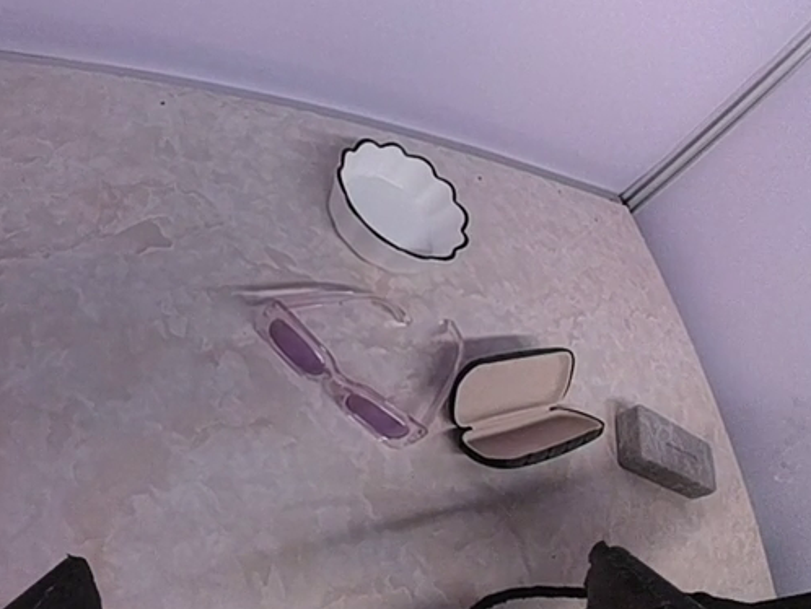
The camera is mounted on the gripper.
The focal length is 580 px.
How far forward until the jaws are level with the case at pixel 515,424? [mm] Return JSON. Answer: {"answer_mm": 329}
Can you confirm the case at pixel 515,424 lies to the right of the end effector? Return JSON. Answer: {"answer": true}
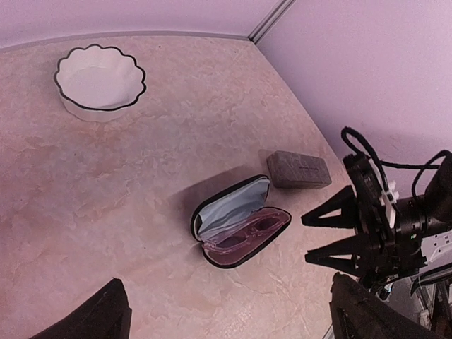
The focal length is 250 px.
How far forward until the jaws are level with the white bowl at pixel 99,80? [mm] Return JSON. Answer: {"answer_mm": 312}
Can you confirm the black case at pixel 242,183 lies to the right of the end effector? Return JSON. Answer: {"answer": true}
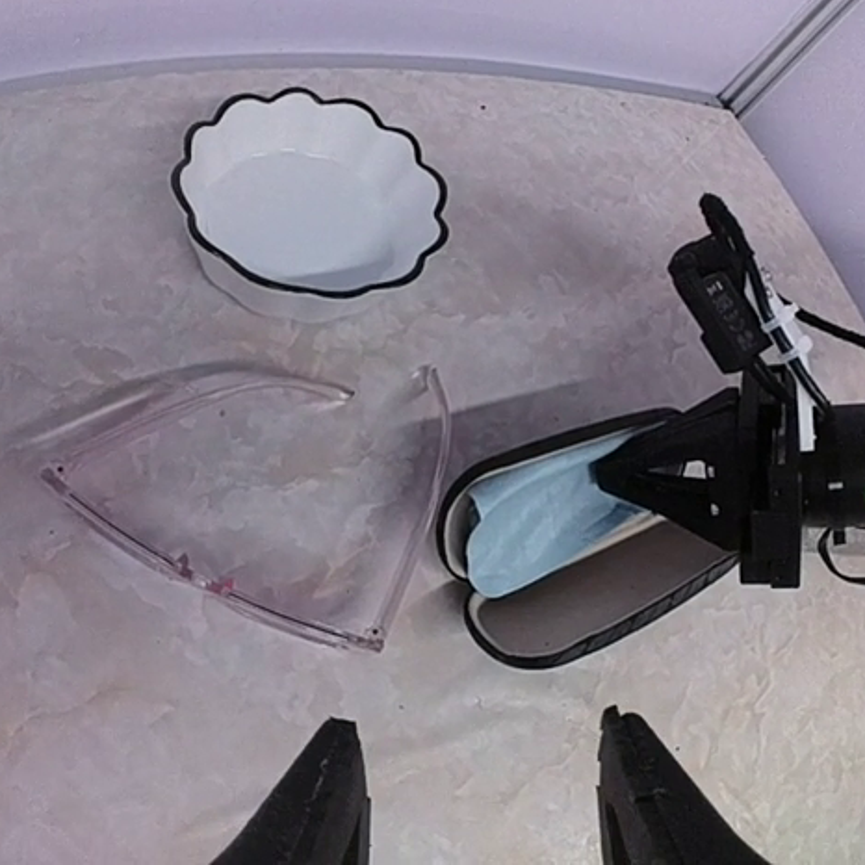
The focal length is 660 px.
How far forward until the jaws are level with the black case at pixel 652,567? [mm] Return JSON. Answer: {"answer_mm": 182}
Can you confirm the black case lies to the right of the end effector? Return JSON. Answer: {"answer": true}
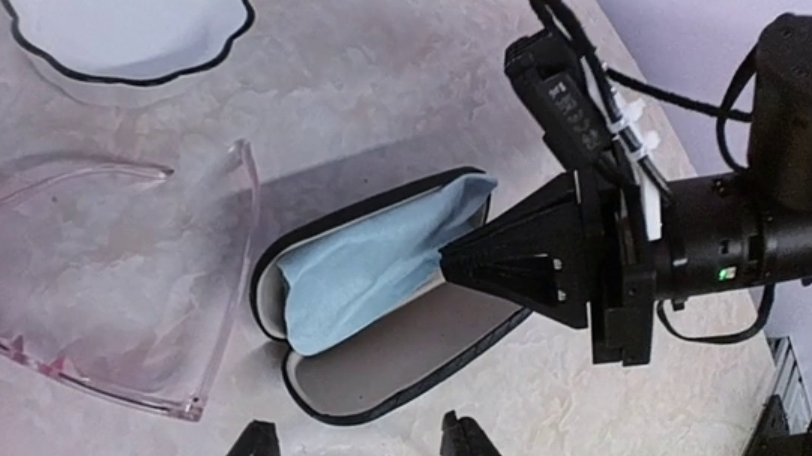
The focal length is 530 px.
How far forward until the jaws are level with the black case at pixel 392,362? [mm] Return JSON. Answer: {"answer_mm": 124}
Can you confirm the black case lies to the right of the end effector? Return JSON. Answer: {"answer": true}
